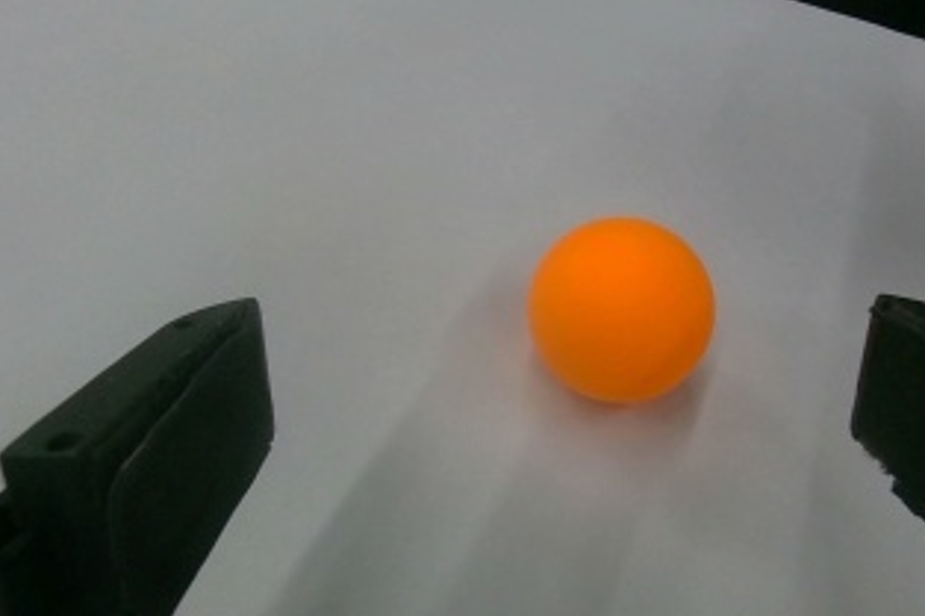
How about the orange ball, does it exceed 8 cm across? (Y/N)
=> N
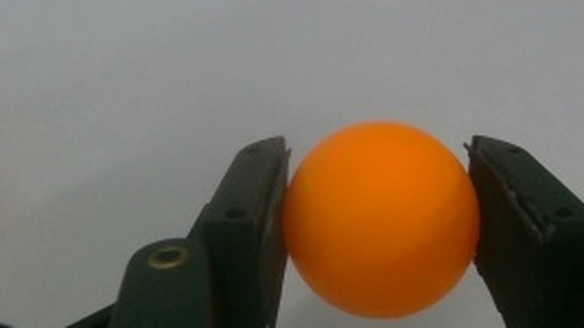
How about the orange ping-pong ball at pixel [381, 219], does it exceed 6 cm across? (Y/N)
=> N
